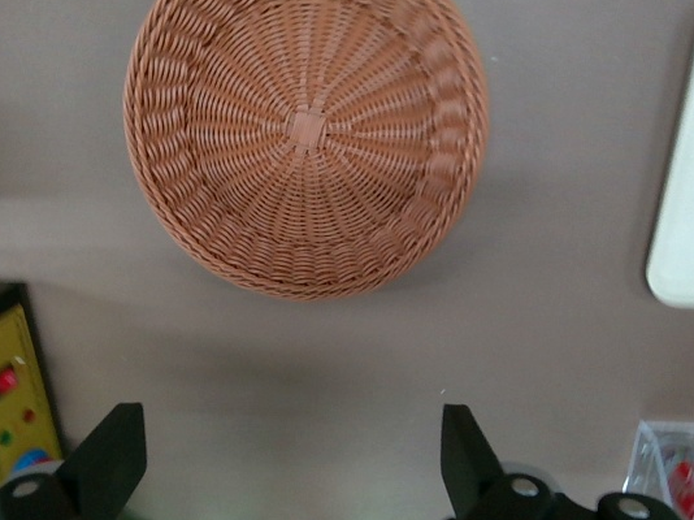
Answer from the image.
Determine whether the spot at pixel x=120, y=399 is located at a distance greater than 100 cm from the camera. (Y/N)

N

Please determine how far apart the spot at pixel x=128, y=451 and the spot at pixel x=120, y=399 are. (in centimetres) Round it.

The distance is about 49 cm.

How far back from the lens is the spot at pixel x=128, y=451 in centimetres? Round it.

I'd say 14 cm.

